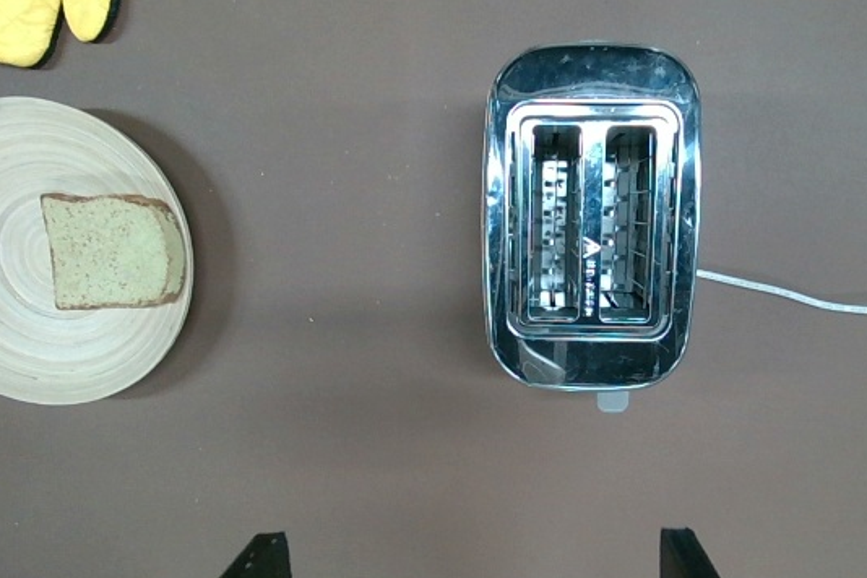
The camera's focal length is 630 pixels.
The plate at (56, 358) lands on which side, right or left, if the image is flipped top-to-bottom? Answer: left
If the wrist turned the camera toward the plate at (56, 358), would it be turning right or left? Answer: left
